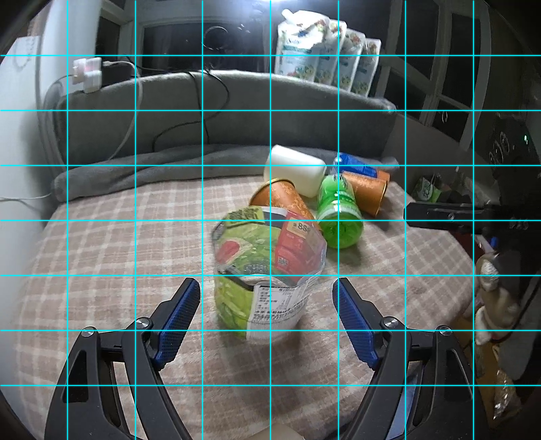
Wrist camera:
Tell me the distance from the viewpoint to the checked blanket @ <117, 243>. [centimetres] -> 23.0
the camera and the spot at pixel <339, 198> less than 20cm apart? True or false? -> False.
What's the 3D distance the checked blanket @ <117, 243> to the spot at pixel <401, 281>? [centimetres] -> 39.7
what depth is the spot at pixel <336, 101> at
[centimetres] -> 38.6
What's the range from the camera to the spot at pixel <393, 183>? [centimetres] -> 48.9
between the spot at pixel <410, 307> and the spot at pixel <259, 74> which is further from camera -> spot at pixel <259, 74>
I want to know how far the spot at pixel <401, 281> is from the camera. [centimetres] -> 24.4
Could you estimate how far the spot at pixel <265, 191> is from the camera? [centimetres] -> 25.8
